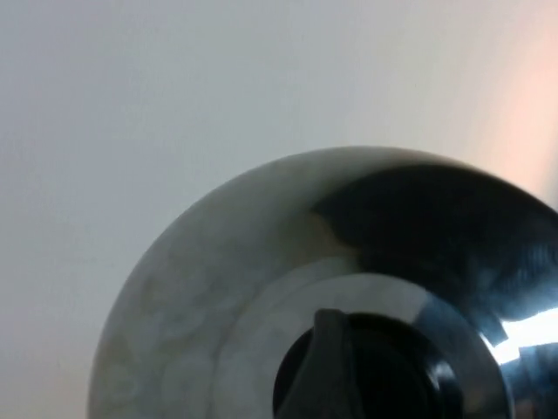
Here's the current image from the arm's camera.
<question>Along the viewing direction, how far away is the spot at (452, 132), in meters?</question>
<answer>0.410 m</answer>
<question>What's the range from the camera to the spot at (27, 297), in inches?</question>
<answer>15.7 in</answer>
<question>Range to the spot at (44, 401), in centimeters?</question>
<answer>42.6 cm</answer>
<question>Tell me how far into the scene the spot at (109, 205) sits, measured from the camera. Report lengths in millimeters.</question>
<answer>368 mm</answer>
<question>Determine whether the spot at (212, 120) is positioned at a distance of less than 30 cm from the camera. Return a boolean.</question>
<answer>False</answer>
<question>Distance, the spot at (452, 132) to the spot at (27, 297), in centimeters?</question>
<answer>34.6 cm</answer>
